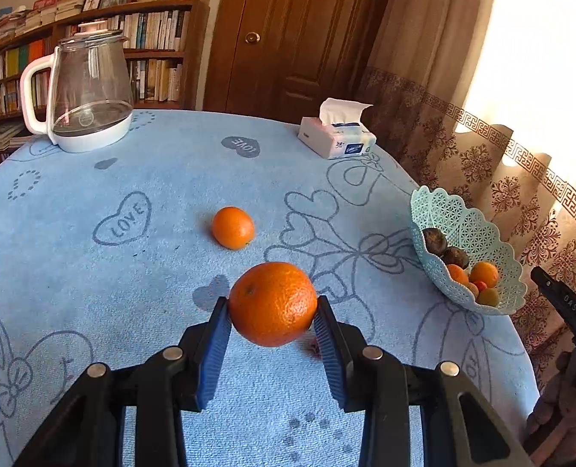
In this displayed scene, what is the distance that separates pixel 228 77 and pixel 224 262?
1298mm

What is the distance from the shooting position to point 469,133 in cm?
65.8

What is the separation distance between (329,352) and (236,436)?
0.103 meters

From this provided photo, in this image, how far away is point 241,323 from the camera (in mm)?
102

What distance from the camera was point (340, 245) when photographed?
284 millimetres

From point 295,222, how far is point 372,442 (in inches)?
10.09

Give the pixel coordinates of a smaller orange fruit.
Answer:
[233,227]

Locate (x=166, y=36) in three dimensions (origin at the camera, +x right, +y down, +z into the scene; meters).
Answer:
(-0.540, -0.911, 0.856)

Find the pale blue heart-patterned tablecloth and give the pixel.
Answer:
(104, 296)

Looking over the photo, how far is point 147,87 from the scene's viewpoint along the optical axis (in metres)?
1.003

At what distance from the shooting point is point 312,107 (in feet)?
4.333

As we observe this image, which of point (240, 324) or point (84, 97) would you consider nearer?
point (240, 324)

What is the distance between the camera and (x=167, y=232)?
236 millimetres

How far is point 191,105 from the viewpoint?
1177 millimetres

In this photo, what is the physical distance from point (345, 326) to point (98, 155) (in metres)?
0.380

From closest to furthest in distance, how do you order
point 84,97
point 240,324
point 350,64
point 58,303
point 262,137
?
1. point 240,324
2. point 58,303
3. point 84,97
4. point 262,137
5. point 350,64

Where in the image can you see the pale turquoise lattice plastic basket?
(467, 227)

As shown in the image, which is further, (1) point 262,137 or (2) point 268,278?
(1) point 262,137

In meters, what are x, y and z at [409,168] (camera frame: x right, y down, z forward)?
(0.537, -0.283, 1.049)

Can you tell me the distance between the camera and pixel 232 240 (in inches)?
9.08
